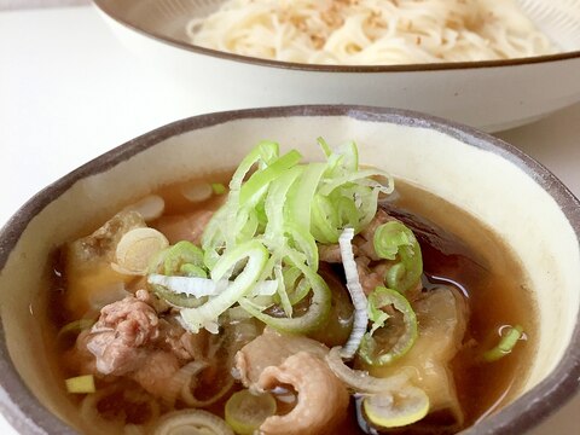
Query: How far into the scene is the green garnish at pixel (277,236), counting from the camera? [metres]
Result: The distance between the lens and the green garnish at pixel (277,236) is 0.240 metres.
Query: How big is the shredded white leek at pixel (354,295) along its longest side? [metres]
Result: The actual length of the shredded white leek at pixel (354,295) is close to 0.027 metres.
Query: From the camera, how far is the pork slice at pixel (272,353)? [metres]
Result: Relative to the camera, the pork slice at pixel (272,353) sits at a depth of 0.234 metres.
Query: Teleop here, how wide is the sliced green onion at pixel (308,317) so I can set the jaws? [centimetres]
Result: From the image, the width of the sliced green onion at pixel (308,317) is estimated at 1.6 centimetres.
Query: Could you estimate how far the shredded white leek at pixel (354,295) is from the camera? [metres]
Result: Measured from the camera, the shredded white leek at pixel (354,295) is 0.240 metres away.
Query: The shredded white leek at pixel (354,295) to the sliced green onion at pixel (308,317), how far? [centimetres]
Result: The segment joining the shredded white leek at pixel (354,295) and the sliced green onion at pixel (308,317) has a length of 1.1 centimetres.
